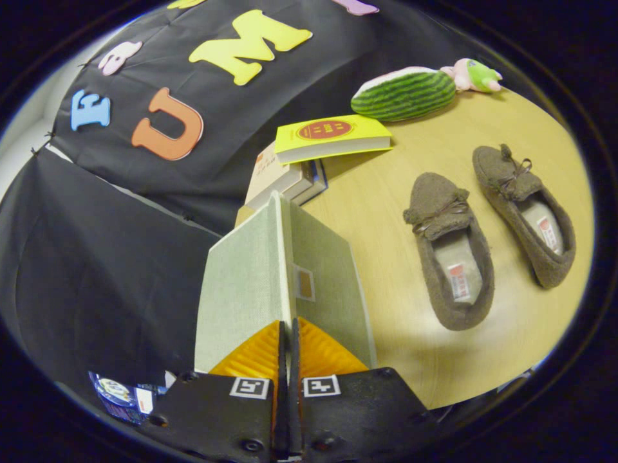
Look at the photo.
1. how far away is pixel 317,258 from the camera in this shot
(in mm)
About 251 mm from the camera.
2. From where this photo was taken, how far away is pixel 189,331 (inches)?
It's about 31.4 in away.
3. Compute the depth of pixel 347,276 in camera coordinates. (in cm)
It's about 29.5 cm away.
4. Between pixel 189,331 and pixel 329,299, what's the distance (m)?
Roughly 0.951 m in a straight line.
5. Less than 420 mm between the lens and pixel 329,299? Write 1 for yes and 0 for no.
1
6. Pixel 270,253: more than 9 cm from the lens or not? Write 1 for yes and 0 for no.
1
